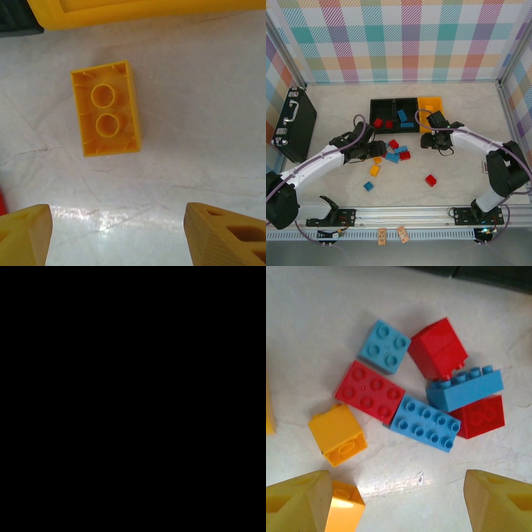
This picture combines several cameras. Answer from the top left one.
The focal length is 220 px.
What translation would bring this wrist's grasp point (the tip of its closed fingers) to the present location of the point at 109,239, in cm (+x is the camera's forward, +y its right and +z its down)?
(5.9, -1.0, 3.9)

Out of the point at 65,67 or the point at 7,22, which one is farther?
the point at 65,67

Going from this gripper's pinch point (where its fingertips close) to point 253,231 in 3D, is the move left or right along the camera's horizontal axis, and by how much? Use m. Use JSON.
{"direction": "right", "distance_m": 0.046}

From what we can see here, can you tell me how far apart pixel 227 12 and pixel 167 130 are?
72mm

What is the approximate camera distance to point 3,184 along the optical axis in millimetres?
156

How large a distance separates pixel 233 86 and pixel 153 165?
0.065 metres

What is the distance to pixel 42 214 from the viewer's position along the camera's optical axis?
81 millimetres

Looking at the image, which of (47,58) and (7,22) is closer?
(7,22)

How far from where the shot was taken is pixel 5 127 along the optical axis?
14.9 cm

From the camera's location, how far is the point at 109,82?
0.121 metres

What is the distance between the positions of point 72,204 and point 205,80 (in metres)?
0.119

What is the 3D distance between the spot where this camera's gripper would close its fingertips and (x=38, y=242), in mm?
33

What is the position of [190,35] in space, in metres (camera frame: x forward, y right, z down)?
(0.127, 0.033, -0.055)

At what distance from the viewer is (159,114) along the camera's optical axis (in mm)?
135

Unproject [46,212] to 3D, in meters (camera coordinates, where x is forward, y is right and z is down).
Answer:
(0.084, -0.035, 0.032)

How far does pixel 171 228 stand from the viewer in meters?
0.144

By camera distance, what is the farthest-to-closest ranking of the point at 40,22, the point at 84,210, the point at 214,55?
the point at 84,210 → the point at 214,55 → the point at 40,22

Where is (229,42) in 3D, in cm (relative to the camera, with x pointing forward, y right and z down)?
(12.5, 5.3, -5.0)

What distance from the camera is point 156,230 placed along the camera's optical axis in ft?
0.478

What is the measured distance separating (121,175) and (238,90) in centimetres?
8.7

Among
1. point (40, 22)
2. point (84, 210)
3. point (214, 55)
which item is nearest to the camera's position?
point (40, 22)

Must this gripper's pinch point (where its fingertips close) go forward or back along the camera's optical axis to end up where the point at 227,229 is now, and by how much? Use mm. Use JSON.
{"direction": "back", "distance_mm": 22}

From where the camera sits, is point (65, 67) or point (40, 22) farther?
point (65, 67)

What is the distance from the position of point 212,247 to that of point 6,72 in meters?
0.155

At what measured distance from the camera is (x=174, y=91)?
0.433ft

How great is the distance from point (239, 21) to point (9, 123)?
157 mm

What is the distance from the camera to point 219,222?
0.243 feet
